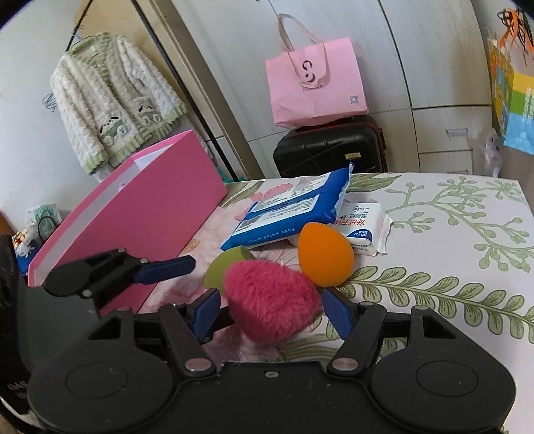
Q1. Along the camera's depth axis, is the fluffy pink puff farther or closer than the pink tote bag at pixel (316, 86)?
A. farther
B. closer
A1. B

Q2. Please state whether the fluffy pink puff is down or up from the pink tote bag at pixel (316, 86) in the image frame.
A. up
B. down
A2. B

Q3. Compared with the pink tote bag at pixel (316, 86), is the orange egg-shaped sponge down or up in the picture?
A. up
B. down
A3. B

